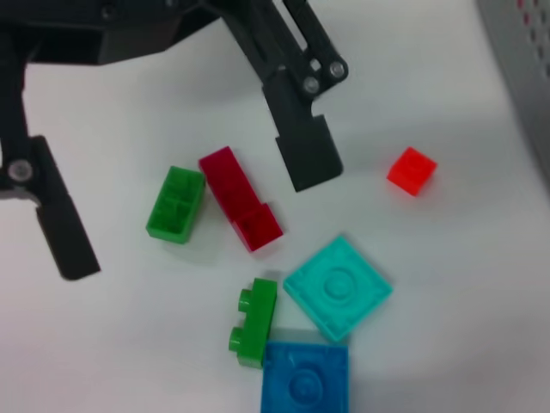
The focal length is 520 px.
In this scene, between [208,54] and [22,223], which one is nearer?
[22,223]

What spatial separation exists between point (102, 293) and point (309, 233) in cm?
9.1

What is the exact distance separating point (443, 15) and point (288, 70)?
7.47 inches

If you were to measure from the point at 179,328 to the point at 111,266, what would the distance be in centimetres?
4.1

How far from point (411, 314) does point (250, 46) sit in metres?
0.129

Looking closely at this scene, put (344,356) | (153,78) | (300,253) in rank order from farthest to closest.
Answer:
(153,78)
(300,253)
(344,356)

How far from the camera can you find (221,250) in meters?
0.227

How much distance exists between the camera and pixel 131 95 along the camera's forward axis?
0.265m

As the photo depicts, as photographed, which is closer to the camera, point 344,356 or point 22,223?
point 344,356

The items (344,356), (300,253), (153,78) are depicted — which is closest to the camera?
(344,356)

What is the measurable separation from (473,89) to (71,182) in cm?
20.3

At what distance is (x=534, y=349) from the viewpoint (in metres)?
0.210

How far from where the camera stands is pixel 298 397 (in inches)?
7.46

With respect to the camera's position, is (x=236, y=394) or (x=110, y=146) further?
(x=110, y=146)

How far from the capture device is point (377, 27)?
288mm

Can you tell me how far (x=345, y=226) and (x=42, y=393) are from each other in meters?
0.139

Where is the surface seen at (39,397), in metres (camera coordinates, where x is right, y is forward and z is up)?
(-0.091, 0.198, -0.071)

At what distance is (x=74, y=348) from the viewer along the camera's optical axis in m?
0.207

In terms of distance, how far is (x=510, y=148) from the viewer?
0.830 feet

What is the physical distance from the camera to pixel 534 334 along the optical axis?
8.37 inches

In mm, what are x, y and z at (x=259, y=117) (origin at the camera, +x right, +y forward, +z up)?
(-10, 260, 46)

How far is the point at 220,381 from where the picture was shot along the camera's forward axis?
20.2cm

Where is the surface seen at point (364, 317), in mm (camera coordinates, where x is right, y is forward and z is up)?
(34, 207, -43)
